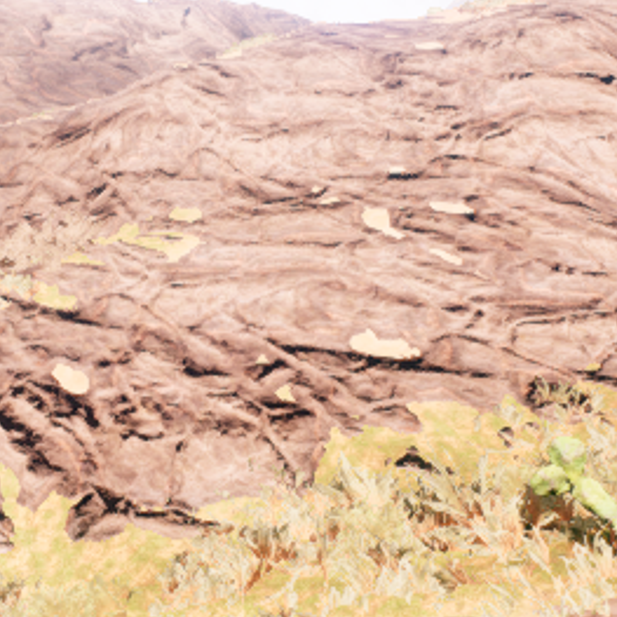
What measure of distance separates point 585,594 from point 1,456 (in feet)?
13.3

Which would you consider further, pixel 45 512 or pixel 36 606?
pixel 45 512

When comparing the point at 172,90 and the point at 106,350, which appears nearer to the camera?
the point at 106,350

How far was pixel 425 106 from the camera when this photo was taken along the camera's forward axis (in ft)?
33.0

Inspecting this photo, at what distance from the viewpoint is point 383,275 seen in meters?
7.17

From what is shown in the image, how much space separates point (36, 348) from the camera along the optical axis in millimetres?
6552

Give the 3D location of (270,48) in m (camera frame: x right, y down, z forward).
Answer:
(-0.63, -4.21, 11.72)

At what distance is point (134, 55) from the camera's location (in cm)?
3305

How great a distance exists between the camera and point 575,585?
339 cm

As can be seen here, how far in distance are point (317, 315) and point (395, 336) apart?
0.73 meters

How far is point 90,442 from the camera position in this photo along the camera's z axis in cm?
564

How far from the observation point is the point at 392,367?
6.07 metres

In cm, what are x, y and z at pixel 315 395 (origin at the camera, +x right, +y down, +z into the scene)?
(0, 62, 591)

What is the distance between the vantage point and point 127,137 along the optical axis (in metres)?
10.6

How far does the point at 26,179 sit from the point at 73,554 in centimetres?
722

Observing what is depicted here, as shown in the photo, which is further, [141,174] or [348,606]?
[141,174]

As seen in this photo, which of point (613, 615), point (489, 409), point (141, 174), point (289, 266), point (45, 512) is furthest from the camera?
point (141, 174)

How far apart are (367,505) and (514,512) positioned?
879 mm

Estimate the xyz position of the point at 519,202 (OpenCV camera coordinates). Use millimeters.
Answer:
(2101, -1143, 8167)

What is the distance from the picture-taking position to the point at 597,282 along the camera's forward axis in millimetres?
6901

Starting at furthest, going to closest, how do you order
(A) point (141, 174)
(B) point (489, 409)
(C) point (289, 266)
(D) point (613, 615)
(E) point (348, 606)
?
(A) point (141, 174) → (C) point (289, 266) → (B) point (489, 409) → (E) point (348, 606) → (D) point (613, 615)

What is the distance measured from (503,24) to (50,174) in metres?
6.81

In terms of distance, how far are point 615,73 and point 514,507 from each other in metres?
7.60
